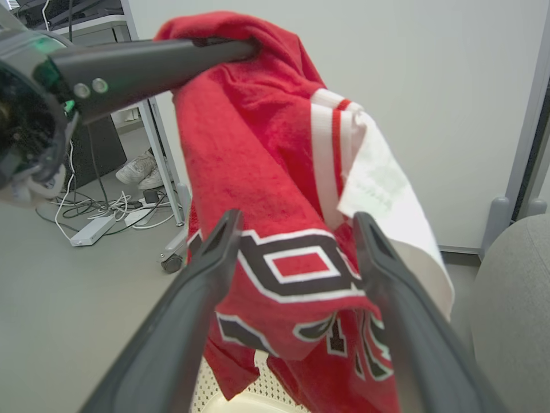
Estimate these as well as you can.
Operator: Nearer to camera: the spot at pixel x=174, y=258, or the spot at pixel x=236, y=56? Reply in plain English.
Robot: Closer: the spot at pixel x=236, y=56
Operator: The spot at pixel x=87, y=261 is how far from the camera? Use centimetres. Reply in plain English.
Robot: I'd estimate 109.0 centimeters.
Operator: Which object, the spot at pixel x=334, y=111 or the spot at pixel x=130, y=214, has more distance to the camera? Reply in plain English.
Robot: It would be the spot at pixel x=130, y=214.
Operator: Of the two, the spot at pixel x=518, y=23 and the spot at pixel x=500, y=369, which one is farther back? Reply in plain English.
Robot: The spot at pixel x=518, y=23 is more distant.
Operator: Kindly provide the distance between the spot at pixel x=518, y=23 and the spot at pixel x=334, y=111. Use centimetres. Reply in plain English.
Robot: My estimate is 66.1 centimeters.
